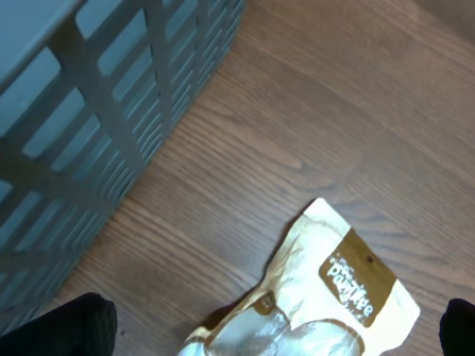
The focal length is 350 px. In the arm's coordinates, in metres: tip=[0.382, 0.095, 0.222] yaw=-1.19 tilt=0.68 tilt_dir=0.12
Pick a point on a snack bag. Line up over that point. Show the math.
Snack bag: at (329, 312)
Going straight down, the gripper lands at: (221, 276)
Gap right in the picture ≈ 0.092 m
Gap up in the picture ≈ -0.029 m
Picture right, in the arm's axes = (cos(yaw), sin(yaw)) = (cos(-1.19), sin(-1.19)) = (0.372, -0.928)
Picture up, in the arm's axes = (-sin(yaw), cos(yaw)) = (0.928, 0.372)
Move = gap right * picture right + gap up * picture up = 0.092 * (0.372, -0.928) + (-0.029) * (0.928, 0.372) = (0.007, -0.096) m
Target = tip + move = (0.382, 0.095) + (0.007, -0.096) = (0.389, -0.001) m
Length of the move = sqrt(0.007^2 + (-0.096)^2) = 0.096 m
Lined up to begin with (within 0.02 m)? 0.096 >= 0.02, so no
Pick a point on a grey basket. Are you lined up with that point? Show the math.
Grey basket: at (57, 133)
Going straight down, the gripper lands at: (221, 276)
Gap right in the picture ≈ -0.071 m
Gap up in the picture ≈ 0.056 m
Picture right, in the arm's axes = (cos(yaw), sin(yaw)) = (cos(-1.19), sin(-1.19)) = (0.372, -0.928)
Picture up, in the arm's axes = (-sin(yaw), cos(yaw)) = (0.928, 0.372)
Move = gap right * picture right + gap up * picture up = -0.071 * (0.372, -0.928) + 0.056 * (0.928, 0.372) = (0.026, 0.087) m
Target = tip + move = (0.382, 0.095) + (0.026, 0.087) = (0.408, 0.182) m
Length of the move = sqrt(0.026^2 + 0.087^2) = 0.091 m
Lined up (within 0.02 m)? 0.091 >= 0.02, so no
